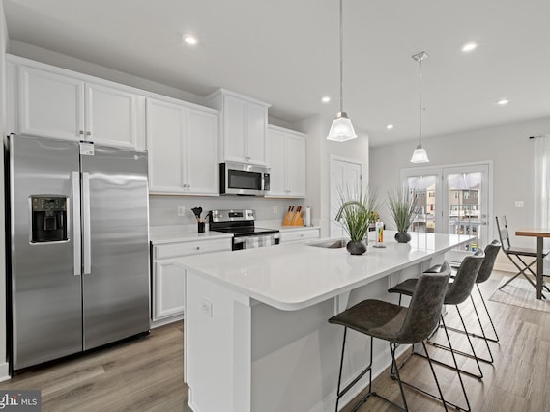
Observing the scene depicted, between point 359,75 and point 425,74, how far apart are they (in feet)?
2.44

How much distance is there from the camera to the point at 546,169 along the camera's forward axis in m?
4.44

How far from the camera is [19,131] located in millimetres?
2337

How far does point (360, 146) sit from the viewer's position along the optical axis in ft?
17.4

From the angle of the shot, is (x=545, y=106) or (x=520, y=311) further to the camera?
(x=545, y=106)

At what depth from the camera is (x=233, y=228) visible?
382 centimetres

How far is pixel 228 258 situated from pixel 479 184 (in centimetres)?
552

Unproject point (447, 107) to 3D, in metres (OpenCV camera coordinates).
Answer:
(2.59, -1.48, 4.08)

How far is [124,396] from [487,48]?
13.3ft

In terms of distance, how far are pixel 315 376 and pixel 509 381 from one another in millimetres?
1475

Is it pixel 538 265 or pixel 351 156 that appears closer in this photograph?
pixel 538 265

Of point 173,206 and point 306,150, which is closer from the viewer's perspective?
point 173,206

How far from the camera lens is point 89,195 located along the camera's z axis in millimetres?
2294

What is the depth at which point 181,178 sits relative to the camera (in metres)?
3.27

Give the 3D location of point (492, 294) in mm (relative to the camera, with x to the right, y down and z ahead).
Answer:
(2945, 1204, 3653)

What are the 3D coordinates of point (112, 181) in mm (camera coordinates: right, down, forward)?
(-1382, -205, 2403)

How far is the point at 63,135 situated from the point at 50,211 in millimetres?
800

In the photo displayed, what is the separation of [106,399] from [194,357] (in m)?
0.73

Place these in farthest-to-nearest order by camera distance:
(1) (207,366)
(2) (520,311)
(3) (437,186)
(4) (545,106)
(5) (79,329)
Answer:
(3) (437,186)
(4) (545,106)
(2) (520,311)
(5) (79,329)
(1) (207,366)

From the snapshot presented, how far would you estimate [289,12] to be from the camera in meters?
2.10

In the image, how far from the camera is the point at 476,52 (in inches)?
102

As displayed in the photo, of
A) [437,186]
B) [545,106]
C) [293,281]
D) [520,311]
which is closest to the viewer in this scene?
[293,281]

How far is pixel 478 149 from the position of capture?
519 centimetres
